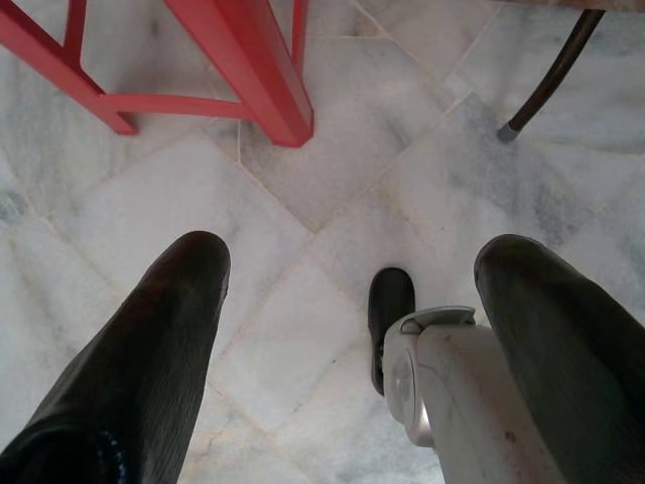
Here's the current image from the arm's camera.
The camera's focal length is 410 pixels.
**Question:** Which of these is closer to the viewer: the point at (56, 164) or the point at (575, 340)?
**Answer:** The point at (575, 340).

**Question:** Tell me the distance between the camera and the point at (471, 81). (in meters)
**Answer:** 0.630 m.

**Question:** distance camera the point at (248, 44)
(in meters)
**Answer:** 0.380 m.

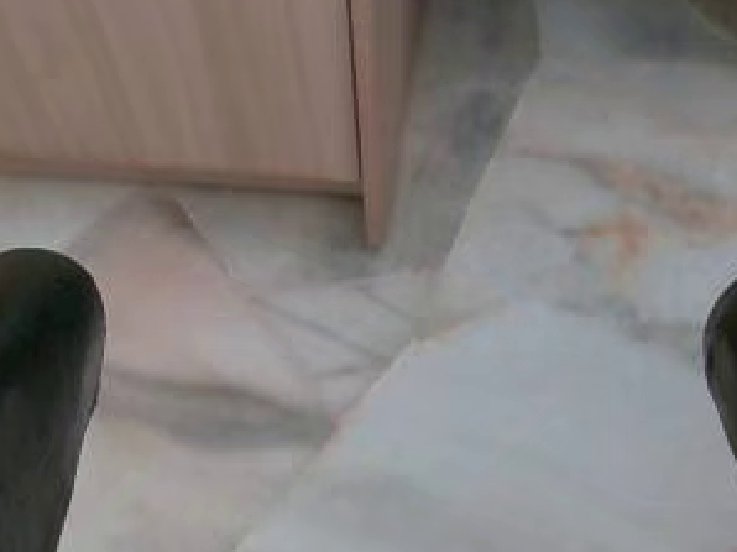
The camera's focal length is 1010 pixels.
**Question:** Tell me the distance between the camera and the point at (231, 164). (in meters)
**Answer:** 0.831 m.

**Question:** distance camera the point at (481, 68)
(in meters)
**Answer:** 1.033 m.

